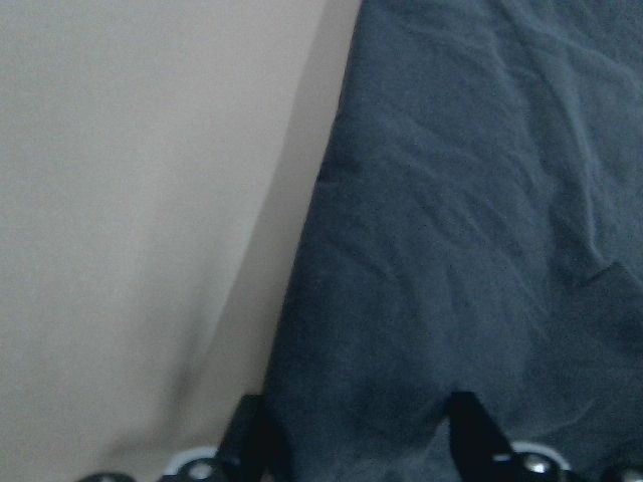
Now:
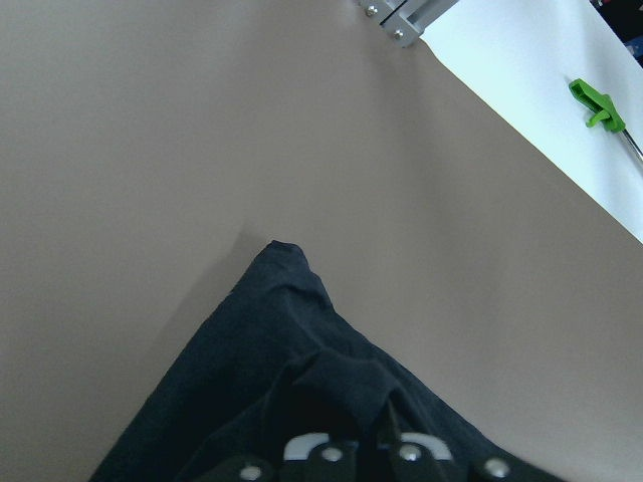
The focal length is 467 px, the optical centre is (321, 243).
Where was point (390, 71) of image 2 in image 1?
out of view
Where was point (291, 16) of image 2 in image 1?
out of view
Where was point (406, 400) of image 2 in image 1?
on the gripper
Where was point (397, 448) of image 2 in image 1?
on the gripper
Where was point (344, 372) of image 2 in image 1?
moved
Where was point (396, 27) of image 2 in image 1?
out of view
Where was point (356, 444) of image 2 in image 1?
on the gripper
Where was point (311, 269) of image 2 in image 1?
out of view
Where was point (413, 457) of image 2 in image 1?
on the gripper
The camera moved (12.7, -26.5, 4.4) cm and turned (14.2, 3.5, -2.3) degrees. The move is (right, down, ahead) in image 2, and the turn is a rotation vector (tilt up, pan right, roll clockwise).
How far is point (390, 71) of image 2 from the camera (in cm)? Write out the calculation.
Same point in image 1: out of view, so can't triangulate
Depth: about 41.0 cm
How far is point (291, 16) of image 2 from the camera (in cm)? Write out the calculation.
Same point in image 1: out of view, so can't triangulate
Depth: about 36.2 cm
